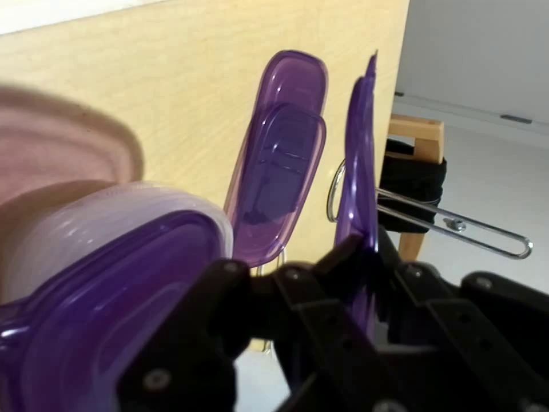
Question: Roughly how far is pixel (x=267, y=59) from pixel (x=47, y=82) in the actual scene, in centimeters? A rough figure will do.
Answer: 24

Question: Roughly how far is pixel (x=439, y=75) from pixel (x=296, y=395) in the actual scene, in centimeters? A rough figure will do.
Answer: 237

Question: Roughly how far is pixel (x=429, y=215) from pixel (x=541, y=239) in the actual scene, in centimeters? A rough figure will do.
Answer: 82

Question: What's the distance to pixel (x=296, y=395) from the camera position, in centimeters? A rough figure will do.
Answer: 8

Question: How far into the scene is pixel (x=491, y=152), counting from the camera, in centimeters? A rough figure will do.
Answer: 207

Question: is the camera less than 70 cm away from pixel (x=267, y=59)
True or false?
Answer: true

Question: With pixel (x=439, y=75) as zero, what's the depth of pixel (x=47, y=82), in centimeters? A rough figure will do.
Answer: -191

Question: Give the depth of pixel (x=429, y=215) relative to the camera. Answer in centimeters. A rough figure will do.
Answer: 105

